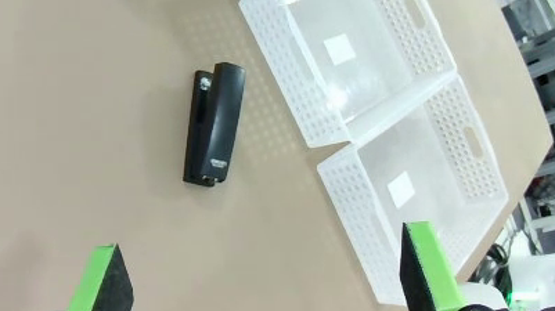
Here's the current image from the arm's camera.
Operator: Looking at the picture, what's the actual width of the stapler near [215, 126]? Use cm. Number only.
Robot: 4.7
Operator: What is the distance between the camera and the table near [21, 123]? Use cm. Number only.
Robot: 41.1
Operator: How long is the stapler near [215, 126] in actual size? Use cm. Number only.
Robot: 11.6
